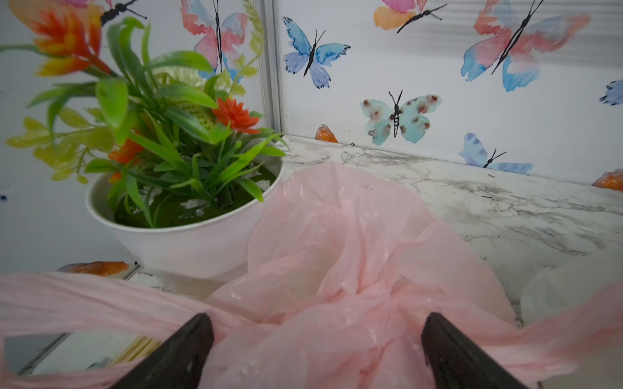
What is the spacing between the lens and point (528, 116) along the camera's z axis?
1.255 feet

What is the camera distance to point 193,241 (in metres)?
0.123

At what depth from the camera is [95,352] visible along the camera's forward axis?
16.8 cm

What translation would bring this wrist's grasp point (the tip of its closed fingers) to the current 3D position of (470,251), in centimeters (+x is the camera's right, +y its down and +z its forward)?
(18.0, 0.7, 15.7)

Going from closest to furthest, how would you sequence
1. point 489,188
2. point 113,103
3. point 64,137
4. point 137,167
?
1. point 113,103
2. point 137,167
3. point 64,137
4. point 489,188

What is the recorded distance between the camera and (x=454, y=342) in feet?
0.249

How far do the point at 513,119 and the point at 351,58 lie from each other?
31.1cm

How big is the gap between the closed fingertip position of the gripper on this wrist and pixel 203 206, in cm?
9.3

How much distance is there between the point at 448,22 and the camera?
13.88 inches

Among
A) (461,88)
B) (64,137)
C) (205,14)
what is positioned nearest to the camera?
(64,137)

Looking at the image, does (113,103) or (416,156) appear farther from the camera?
(416,156)

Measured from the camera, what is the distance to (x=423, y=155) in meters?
0.472

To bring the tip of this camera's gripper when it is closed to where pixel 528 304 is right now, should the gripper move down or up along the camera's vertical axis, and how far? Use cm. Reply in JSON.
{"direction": "down", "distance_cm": 4.5}

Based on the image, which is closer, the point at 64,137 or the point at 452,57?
the point at 64,137

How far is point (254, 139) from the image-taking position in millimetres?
134

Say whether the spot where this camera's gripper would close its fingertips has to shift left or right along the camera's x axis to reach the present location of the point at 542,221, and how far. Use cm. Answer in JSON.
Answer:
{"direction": "right", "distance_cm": 31.3}

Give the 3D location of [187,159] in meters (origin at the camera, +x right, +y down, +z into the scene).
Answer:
(-0.070, -0.020, 0.120)

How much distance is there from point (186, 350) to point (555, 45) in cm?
54.9

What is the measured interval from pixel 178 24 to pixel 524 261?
519 mm

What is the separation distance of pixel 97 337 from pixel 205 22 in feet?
1.278

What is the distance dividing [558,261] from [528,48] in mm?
306

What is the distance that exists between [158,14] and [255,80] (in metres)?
0.204

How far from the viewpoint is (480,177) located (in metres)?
0.386

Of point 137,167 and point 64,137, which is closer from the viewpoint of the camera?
point 137,167

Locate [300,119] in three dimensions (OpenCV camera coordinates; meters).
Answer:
(-0.032, -0.175, 0.518)

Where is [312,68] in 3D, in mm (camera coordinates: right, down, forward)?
(-4, -252, 451)

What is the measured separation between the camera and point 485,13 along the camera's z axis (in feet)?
1.097
